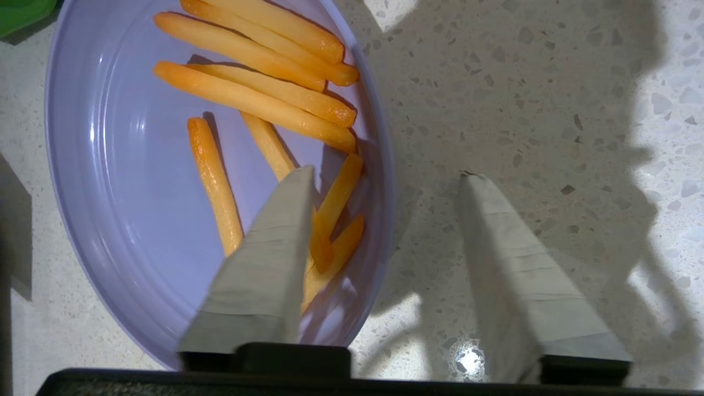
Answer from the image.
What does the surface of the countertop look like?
It is pale and speckled with small irregular chips.

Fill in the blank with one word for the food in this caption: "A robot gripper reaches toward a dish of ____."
Fries

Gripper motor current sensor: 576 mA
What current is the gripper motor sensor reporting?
The gripper motor sensor is reporting 576 mA.

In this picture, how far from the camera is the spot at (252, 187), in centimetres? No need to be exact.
17 centimeters.

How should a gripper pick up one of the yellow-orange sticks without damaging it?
Close the jaws gently around its middle and avoid squeezing hard.

